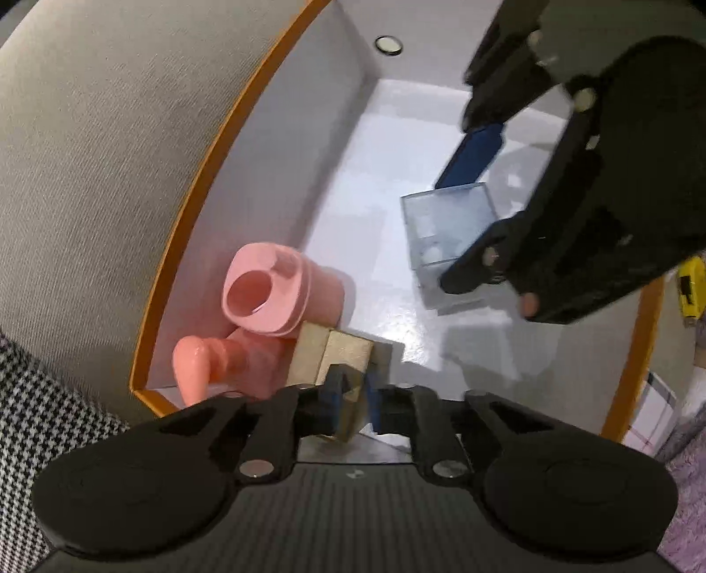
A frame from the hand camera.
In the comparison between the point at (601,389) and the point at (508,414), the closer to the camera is the point at (508,414).
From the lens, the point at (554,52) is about 6.7 cm away.
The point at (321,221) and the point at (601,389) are 23.7 cm apart.
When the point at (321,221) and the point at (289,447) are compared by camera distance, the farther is the point at (321,221).
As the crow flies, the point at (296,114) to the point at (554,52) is 16.6 cm.
